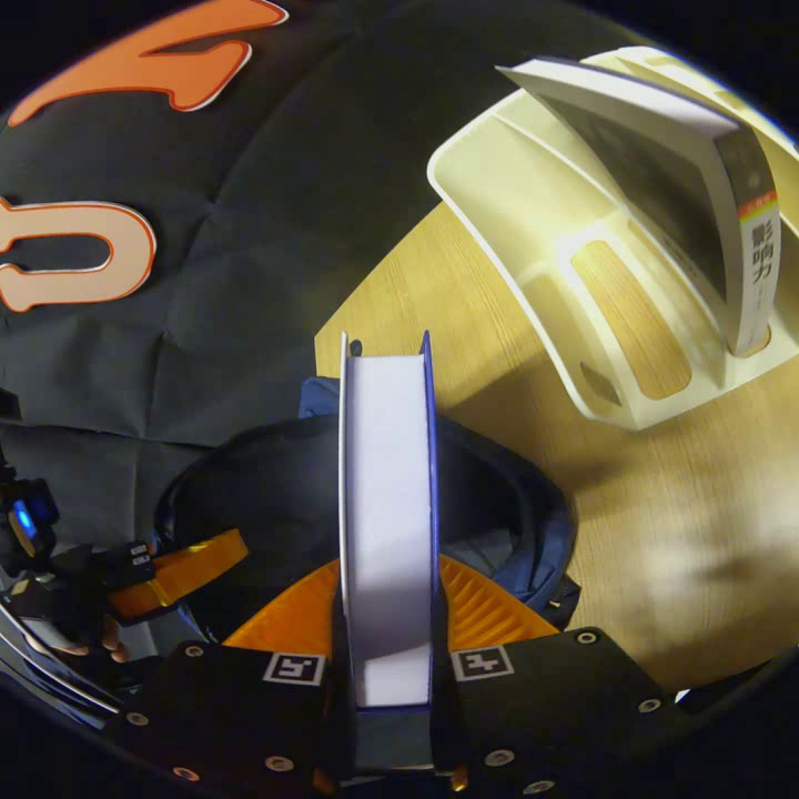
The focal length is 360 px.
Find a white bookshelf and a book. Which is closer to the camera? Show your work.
White bookshelf: at (550, 211), depth ~ 25.6 cm
Book: at (387, 521), depth ~ 11.4 cm
Compare the depths: 11.4 < 25.6
Answer: book
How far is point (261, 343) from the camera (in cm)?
72.6
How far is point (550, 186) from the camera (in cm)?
22.7
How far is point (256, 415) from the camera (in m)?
0.849
